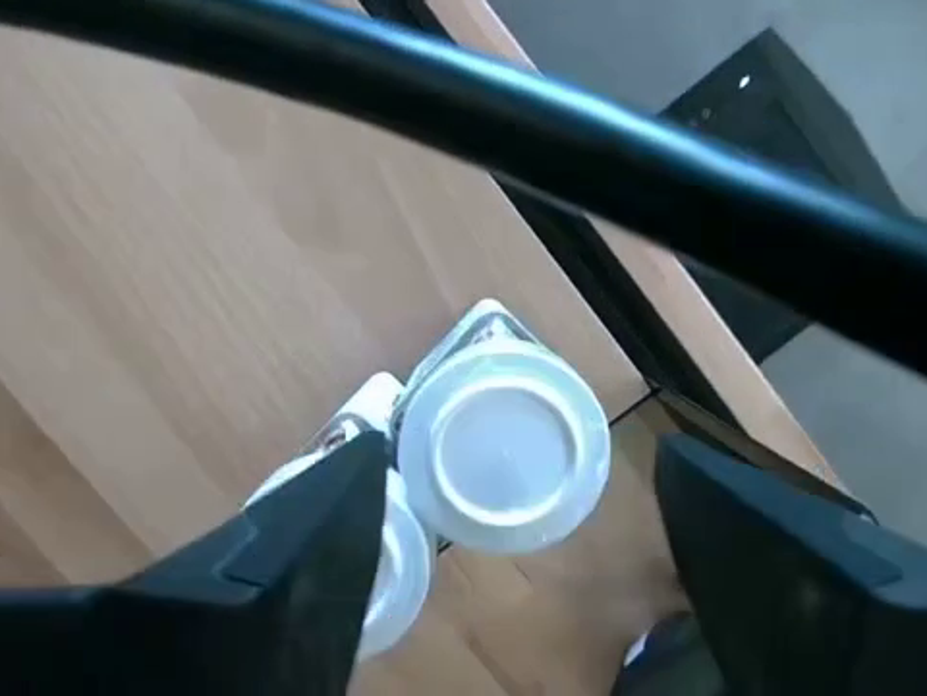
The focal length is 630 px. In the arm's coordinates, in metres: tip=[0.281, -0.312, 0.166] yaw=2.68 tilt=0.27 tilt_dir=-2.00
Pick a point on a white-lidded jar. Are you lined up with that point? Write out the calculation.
White-lidded jar: pixel (499, 414)
Spot straight below the gripper: (511, 427)
Error right in the image ≈ -0.003 m
Error up in the image ≈ 0.003 m
Image right, in the arm's axes = (cos(yaw), sin(yaw)) = (cos(2.68), sin(2.68)) = (-0.895, 0.445)
Image up, in the arm's axes = (-sin(yaw), cos(yaw)) = (-0.445, -0.895)
Move = error right × image right + error up × image up = -0.003 × (-0.895, 0.445) + 0.003 × (-0.445, -0.895) = (0.001, -0.004) m
Goal = tip + move = (0.281, -0.312) + (0.001, -0.004) = (0.282, -0.316) m
Length of the move = √(0.001² + (-0.004)²) = 0.004 m
Lined up (within 0.02 m)? 0.004 < 0.02, so yes
